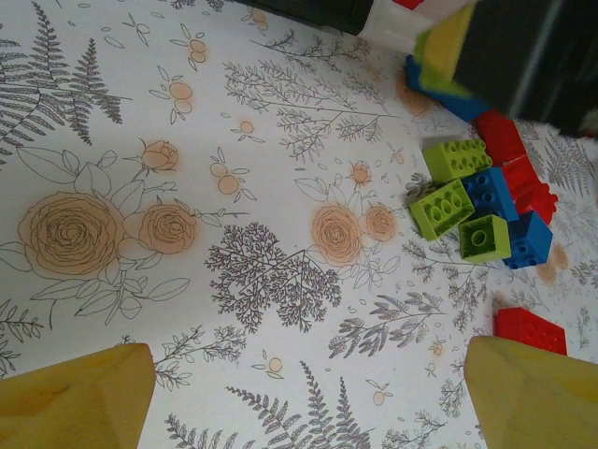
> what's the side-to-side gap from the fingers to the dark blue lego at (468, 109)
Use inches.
6.3 right
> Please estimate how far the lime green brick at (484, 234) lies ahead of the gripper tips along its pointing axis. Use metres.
0.187
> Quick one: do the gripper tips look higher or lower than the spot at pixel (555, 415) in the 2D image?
higher
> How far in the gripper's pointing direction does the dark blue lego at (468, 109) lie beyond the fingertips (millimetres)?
297
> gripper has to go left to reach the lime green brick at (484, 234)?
no
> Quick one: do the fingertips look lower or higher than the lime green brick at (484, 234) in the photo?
lower
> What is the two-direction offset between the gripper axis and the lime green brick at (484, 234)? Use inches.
5.6 right, then 2.4 down
